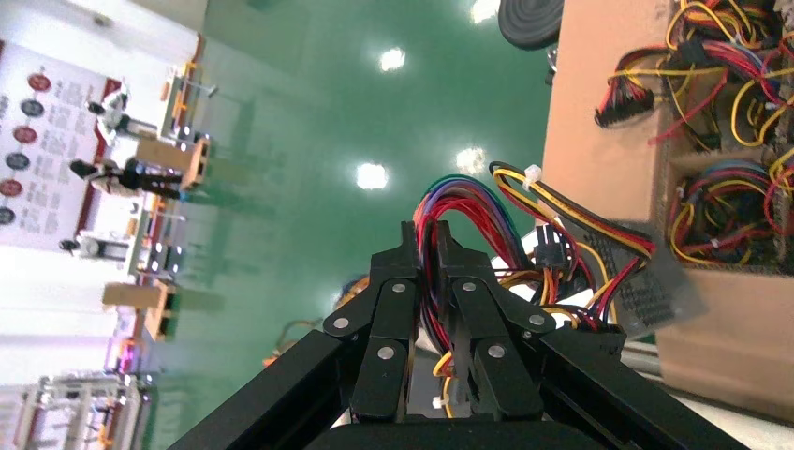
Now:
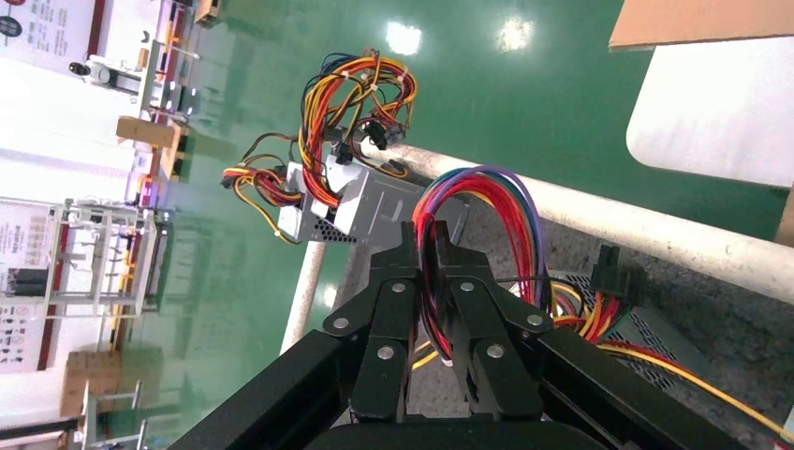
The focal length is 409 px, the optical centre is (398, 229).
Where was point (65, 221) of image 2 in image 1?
[37, 404]
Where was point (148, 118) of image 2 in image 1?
[133, 281]
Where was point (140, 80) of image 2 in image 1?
[128, 246]
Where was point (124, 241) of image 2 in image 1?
[102, 415]
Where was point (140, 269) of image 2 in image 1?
[119, 445]
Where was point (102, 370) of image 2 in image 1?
out of view
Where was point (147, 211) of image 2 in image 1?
[129, 377]
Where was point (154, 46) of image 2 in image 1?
[143, 214]
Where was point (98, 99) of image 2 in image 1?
[86, 270]
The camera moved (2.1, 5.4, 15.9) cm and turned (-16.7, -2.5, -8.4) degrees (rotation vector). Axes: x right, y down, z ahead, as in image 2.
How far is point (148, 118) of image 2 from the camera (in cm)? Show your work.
Same point in image 1: (133, 281)
Lens distortion: small
Corrected for the turn = (133, 281) rotated by (16.7, 2.5, 8.4) degrees = (157, 123)
Parallax in x = 157 - 148 = 9 px, too small to triangulate
Estimated depth: about 526.0 cm
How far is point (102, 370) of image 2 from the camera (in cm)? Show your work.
Same point in image 1: out of view, so can't triangulate
Estimated depth: about 573.6 cm
